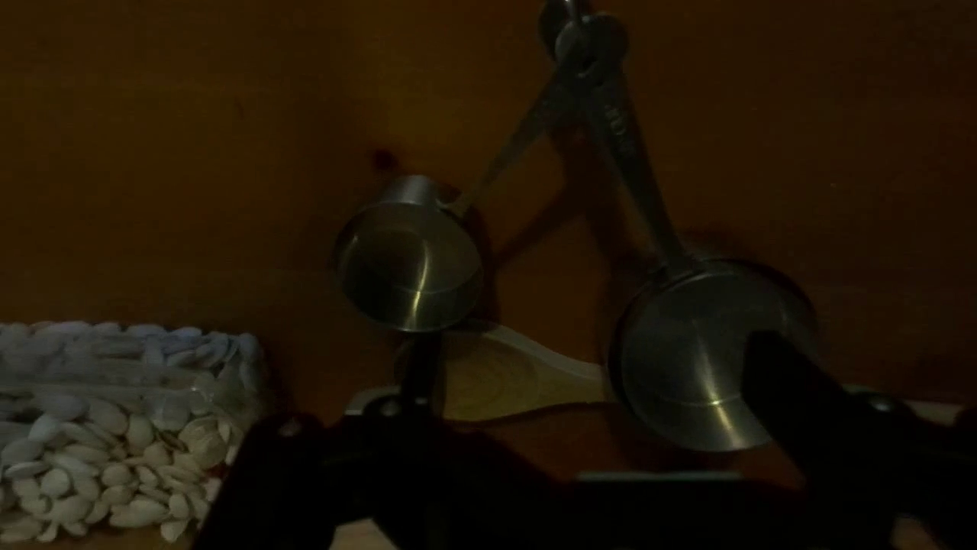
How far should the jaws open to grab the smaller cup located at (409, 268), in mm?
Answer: Around 59 millimetres
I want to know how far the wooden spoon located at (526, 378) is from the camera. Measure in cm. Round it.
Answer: Around 28 centimetres
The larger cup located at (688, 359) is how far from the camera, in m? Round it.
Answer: Around 0.22 metres
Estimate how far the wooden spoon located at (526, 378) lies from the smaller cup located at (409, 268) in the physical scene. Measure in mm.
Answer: Around 84 millimetres
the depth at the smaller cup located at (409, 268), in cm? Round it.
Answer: Around 24 centimetres
